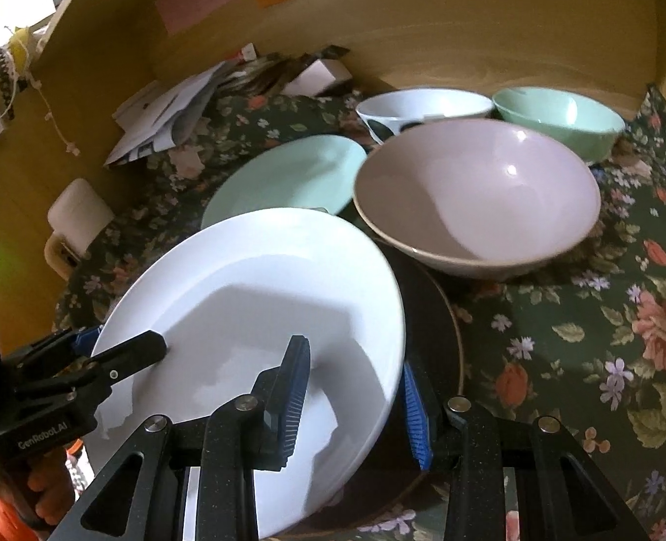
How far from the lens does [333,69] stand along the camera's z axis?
309 millimetres

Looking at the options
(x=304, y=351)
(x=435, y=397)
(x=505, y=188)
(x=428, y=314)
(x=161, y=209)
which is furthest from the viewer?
(x=161, y=209)

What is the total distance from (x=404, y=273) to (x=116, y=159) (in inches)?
15.71

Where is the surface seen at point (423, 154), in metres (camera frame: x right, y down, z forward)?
(0.070, -0.091, 0.220)

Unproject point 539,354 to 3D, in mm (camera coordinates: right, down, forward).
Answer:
(108, 45, 129)

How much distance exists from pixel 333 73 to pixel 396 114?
0.294 ft

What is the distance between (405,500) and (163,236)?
385 millimetres

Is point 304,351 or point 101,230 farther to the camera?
point 101,230

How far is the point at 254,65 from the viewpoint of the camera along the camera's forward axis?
321 mm

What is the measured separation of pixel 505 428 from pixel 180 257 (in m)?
0.197

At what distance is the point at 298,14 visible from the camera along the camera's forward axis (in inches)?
11.54

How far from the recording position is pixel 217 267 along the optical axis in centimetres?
17.9

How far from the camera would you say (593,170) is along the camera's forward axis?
0.197 metres

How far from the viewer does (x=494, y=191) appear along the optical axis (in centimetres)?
20.5

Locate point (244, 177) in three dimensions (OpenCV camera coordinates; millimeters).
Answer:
(-109, -113, 349)

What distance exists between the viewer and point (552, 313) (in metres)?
0.140

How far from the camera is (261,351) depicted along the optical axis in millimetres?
138

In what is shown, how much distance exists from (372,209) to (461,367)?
0.337ft

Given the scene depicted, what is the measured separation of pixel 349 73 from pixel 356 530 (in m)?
0.462

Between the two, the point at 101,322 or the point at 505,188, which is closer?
the point at 505,188

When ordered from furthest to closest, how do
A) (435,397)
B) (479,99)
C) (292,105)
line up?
(292,105) → (479,99) → (435,397)

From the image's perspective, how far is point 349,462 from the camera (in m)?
0.085

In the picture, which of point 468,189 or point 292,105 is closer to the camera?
point 468,189
